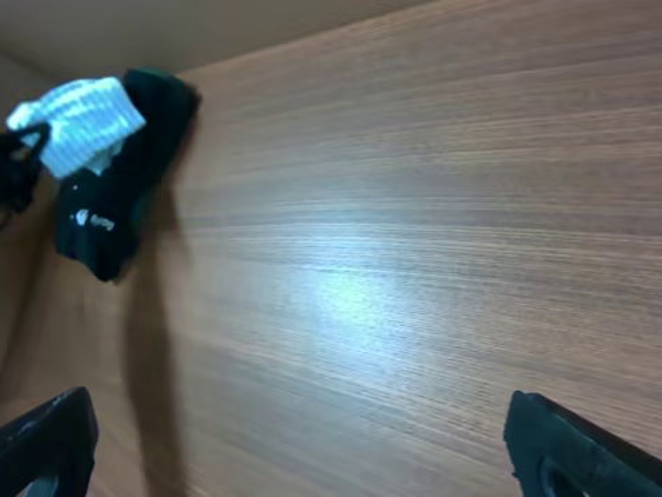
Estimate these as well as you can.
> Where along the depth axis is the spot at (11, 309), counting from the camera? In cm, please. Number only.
77.9
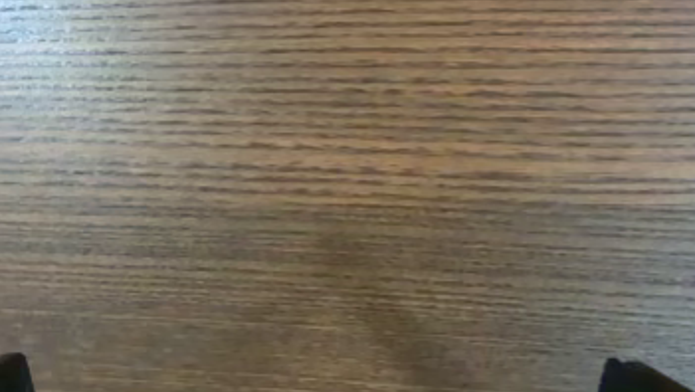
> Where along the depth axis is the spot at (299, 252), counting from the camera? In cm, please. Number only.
16.2
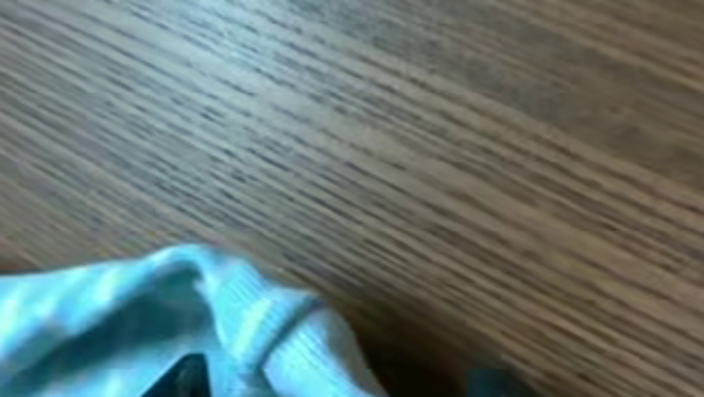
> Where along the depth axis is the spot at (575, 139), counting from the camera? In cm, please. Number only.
10.8
